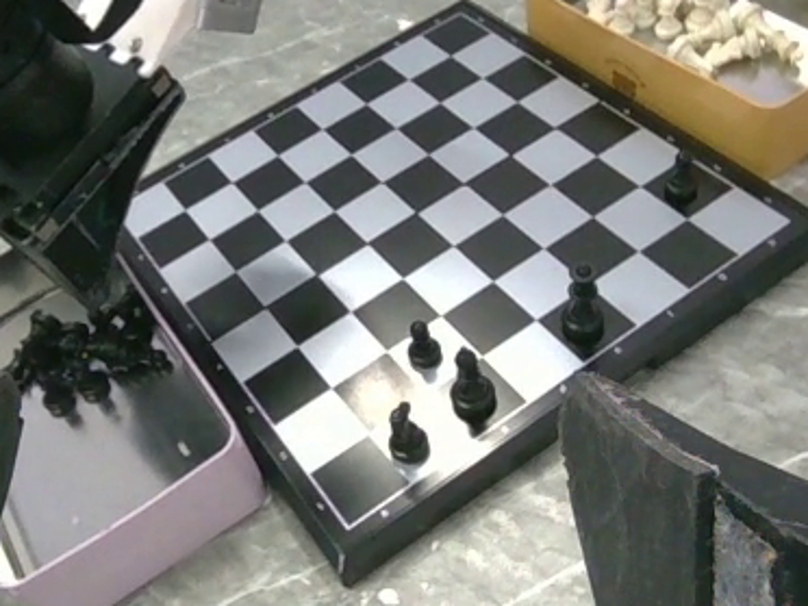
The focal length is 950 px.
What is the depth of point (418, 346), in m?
0.436
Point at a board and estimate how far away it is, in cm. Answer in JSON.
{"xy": [405, 198], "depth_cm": 50.8}
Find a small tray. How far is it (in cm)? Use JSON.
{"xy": [92, 485], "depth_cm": 44.8}
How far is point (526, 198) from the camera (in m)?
0.489
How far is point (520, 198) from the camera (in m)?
0.490
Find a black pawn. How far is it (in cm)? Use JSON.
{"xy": [476, 394], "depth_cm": 41.1}
